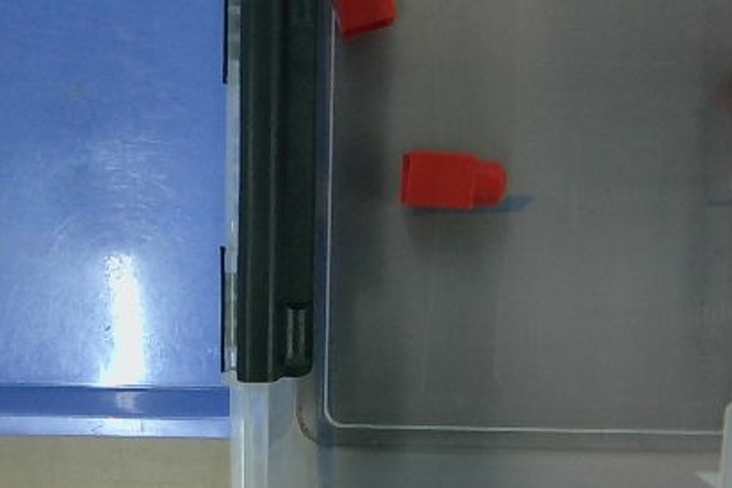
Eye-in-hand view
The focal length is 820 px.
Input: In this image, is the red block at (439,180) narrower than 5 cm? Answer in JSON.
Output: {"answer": true}
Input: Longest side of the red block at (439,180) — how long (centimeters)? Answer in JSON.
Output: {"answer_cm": 6.1}
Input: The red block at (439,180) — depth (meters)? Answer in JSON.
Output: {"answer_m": 0.466}
